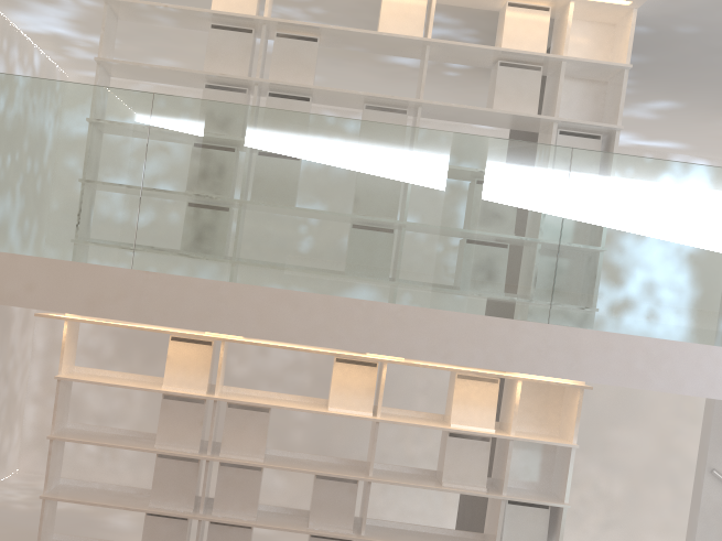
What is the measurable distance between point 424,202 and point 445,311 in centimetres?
49

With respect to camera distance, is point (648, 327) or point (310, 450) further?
point (310, 450)

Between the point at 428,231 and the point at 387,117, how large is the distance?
1.38 m

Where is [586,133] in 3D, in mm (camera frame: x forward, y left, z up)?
(5513, -1236, 746)

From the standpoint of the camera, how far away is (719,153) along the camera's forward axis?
9447mm

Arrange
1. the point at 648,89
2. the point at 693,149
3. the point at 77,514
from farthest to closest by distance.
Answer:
the point at 693,149, the point at 77,514, the point at 648,89

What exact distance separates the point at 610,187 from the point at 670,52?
2548 millimetres

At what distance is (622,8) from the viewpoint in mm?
5477

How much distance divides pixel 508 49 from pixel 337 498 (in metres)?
2.61

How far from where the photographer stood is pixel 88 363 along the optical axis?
9.32m

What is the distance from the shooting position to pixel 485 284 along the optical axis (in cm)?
427

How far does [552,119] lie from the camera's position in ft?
17.6

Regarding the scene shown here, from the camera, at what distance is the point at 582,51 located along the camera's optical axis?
18.9 feet

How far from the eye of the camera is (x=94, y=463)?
9292 mm

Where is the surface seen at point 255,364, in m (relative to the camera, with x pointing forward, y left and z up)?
(9.41, 1.03, -0.91)

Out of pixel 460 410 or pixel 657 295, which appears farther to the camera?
pixel 460 410

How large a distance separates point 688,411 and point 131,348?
17.8ft

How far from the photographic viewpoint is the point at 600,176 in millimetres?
4307

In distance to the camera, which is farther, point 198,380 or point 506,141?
point 198,380

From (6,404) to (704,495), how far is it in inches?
236

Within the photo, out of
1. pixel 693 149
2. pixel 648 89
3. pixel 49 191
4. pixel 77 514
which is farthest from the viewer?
pixel 693 149

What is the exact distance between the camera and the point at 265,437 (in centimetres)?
535

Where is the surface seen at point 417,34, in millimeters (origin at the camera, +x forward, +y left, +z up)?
(5452, -302, 1283)
